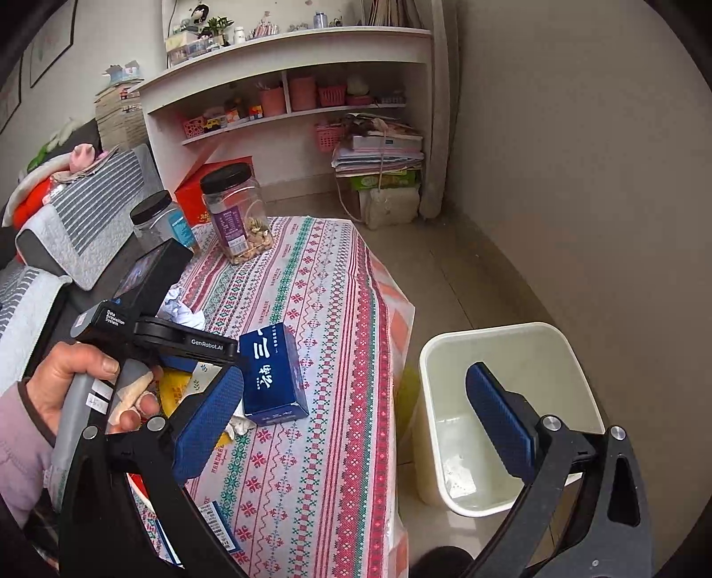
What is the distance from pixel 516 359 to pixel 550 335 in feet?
0.22

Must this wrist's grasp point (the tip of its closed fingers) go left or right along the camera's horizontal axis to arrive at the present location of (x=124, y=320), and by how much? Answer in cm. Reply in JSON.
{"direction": "left", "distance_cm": 16.5}

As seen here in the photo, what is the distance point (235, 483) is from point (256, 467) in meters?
0.03

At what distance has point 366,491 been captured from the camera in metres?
0.20

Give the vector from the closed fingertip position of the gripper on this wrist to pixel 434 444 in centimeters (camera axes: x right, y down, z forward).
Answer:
(7.4, 11.4, 9.9)

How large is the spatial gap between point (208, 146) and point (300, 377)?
47.50 inches

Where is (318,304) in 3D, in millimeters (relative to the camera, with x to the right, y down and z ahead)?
(-54, 20, 387)

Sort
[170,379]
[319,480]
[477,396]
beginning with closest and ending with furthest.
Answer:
[477,396], [319,480], [170,379]

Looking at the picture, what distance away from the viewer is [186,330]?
182 mm

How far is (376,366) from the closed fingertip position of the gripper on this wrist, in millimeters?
187

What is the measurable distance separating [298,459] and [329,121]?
1.27 m

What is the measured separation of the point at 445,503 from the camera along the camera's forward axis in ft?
0.61

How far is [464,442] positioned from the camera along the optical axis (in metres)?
0.40

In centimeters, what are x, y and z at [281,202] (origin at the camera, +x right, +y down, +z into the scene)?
(-37.2, -44.1, 128.3)

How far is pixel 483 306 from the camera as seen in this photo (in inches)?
27.98

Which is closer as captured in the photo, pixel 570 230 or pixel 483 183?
pixel 570 230

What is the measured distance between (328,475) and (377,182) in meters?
0.90

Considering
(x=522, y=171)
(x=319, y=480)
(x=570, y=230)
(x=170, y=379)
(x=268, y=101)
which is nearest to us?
(x=319, y=480)

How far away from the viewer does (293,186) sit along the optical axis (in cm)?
128.0

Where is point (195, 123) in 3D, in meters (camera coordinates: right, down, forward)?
(-0.687, -0.713, 0.856)

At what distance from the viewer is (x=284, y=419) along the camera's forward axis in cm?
25.3

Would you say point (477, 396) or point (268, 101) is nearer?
point (477, 396)

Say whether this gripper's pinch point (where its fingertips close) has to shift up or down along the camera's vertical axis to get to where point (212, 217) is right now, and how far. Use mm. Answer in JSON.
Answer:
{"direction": "up", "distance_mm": 162}

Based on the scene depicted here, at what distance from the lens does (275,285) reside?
1.362 feet

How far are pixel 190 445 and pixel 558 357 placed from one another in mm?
417

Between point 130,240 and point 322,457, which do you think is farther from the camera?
point 130,240

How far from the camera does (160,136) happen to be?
700 millimetres
